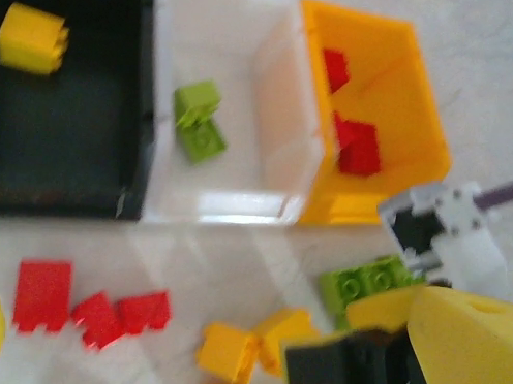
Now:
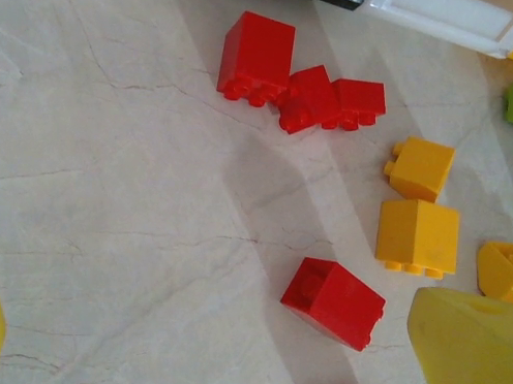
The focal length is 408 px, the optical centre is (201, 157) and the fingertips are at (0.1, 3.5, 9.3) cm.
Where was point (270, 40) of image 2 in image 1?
[45, 282]
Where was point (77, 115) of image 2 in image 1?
out of view
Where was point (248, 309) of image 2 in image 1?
out of view
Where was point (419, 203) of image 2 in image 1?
out of view
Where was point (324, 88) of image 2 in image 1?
[104, 312]
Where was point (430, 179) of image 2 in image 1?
[228, 367]
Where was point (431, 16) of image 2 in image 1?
[209, 212]
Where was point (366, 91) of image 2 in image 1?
[150, 303]
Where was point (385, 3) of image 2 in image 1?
[160, 213]
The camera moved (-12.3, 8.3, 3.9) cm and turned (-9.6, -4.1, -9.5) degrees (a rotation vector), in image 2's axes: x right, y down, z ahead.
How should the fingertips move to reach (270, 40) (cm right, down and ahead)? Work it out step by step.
Match in image 1: (45, 282)
Lens distortion: small
Without the rotation = (45, 282) rotated by (9.6, 4.1, 9.5) degrees = (70, 185)
Parallax in x = 70 - 270 = -200 px
Pixels from centre = 70 - 201 = -131 px
Depth = (focal length * move right - pixels from centre * move ahead) / parallax = (408 * (-12.3) - (-131) * 3.9) / (-200) = (-5018.4 - (-510.9)) / (-200) = -4507.5 / (-200) = 22.5 cm
Right of the camera = (x - centre x) * depth / focal length = (270 - 201) * 22.5 / 408 = 3.8 cm
Down from the camera = (y - centre y) * depth / focal length = (40 - 157) * 22.5 / 408 = -6.5 cm
Offset = (right, down, depth) - fingertips = (3.8, -6.5, 22.5) - (0.1, 3.5, 9.3) = (3.7, -10.0, 13.2) cm
Between the fingers? no
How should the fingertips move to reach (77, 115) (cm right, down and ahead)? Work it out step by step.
Match in image 1: out of view, so can't triangulate
Estimated depth: about 22.0 cm
Right of the camera = (x - centre x) * depth / focal length = (77 - 201) * 22.0 / 408 = -6.7 cm
Down from the camera = (y - centre y) * depth / focal length = (115 - 157) * 22.0 / 408 = -2.3 cm
Offset = (right, down, depth) - fingertips = (-6.7, -2.3, 22.0) - (0.1, 3.5, 9.3) = (-6.8, -5.8, 12.7) cm
Between the fingers? no
